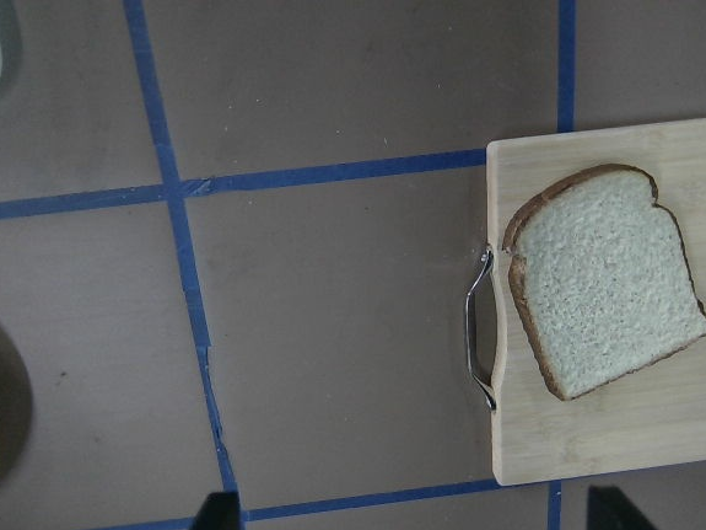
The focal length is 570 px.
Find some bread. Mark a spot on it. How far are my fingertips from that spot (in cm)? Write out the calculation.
Where the fingertips would meet: pixel (409, 501), depth ≈ 16.0 cm
Bread: pixel (601, 279), depth ≈ 34.8 cm
Forward = object depth − fingertip depth = 34.8 − 16.0 = 18.8 cm
Right of the fingertips ≈ 13.1 cm
Down from the fingertips ≈ -6.7 cm
Total distance = √(forward² + right² + down²) = √(18.8² + 13.1² + (-6.7)²) = 23.9 cm
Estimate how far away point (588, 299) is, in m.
0.352
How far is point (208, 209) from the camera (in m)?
0.341
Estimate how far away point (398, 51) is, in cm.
32.0
